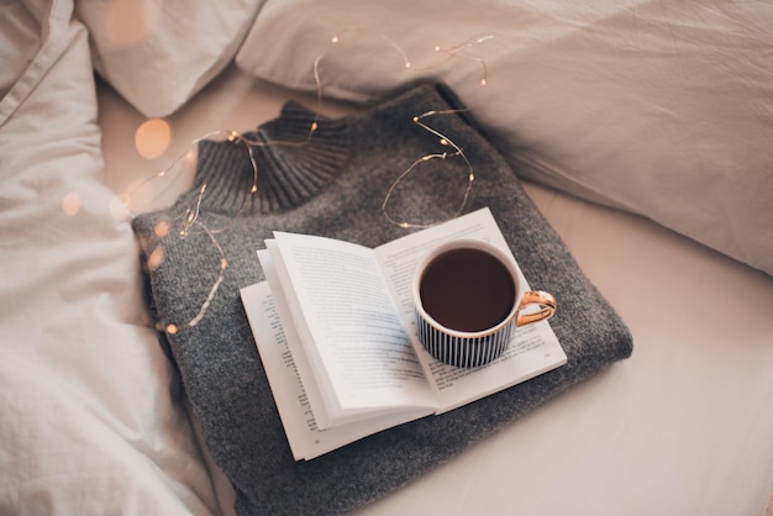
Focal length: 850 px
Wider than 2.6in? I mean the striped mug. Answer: Yes
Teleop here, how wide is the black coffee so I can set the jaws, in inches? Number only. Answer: 2.9
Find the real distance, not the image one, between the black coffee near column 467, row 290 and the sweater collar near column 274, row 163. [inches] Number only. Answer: 9.3
